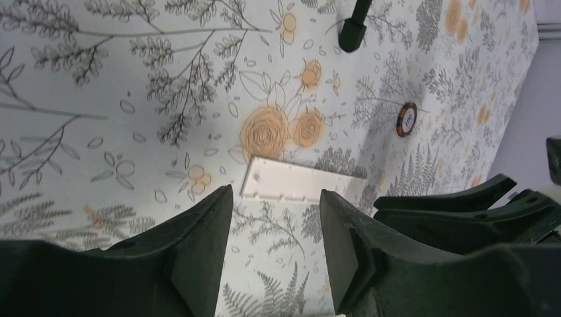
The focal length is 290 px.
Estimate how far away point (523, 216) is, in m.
0.199
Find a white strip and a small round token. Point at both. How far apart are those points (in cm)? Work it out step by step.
White strip: at (281, 181), depth ≈ 20.9 cm
Small round token: at (407, 112), depth ≈ 30.7 cm
Offset across the image ≈ 15.3 cm
Depth offset = 30.7 - 20.9 = 9.8 cm
Straight-line distance = √(offset across the image² + depth offset²) = √(15.3² + 9.8²) = 18.2 cm
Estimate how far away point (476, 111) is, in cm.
48.2
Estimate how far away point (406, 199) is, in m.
0.279
